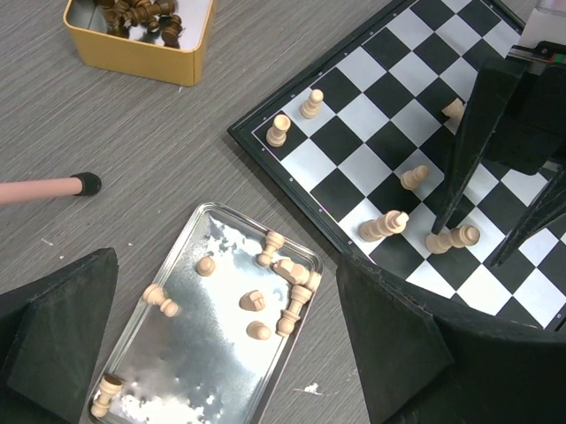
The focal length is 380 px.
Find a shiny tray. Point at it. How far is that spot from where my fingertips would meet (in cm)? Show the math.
Where the fingertips would meet: at (224, 260), depth ≈ 14.9 cm
Shiny tray: at (200, 373), depth ≈ 30.1 cm
Ahead = object depth - fingertip depth = 30.1 - 14.9 = 15.2 cm
Right of the fingertips ≈ -2.2 cm
Down from the fingertips ≈ 10.8 cm
Total distance = sqrt(ahead^2 + right^2 + down^2) = sqrt(15.2^2 + (-2.2)^2 + 10.8^2) = 18.8 cm
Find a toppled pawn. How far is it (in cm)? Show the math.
Position in the image: (153, 296)
Edges: (145, 289), (178, 311)
Apparent size = sqrt((178 - 145)^2 + (311 - 289)^2) = 40 px
True size ≈ 3.1 cm
Distance from the camera = focal length * true size / apparent size = 380 * 3.1 / 40 = 29.4 cm
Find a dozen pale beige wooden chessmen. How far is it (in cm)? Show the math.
Position in the image: (462, 238)
Edges: (426, 246), (479, 232)
Apparent size = sqrt((479 - 426)^2 + (246 - 232)^2) = 55 px
True size ≈ 4.3 cm
Distance from the camera = focal length * true size / apparent size = 380 * 4.3 / 55 = 29.7 cm
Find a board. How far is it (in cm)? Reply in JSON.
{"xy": [400, 68], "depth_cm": 36.1}
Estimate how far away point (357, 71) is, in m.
0.356
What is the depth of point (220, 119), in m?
0.355
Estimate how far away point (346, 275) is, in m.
0.138
